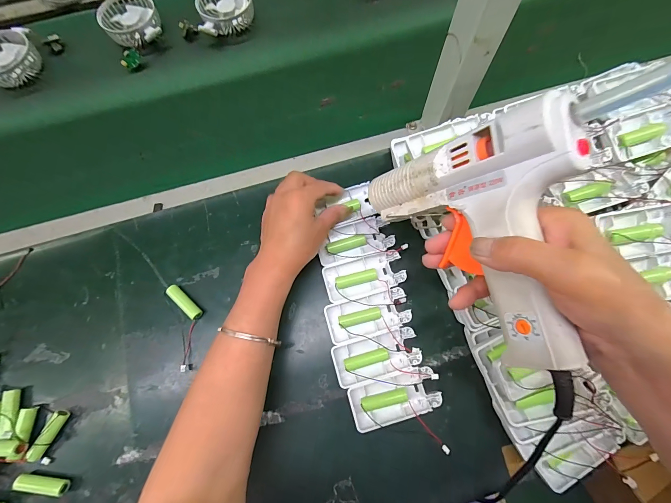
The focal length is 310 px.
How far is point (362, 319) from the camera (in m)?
0.339
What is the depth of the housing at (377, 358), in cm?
33.6
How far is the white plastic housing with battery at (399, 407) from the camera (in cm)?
32.5
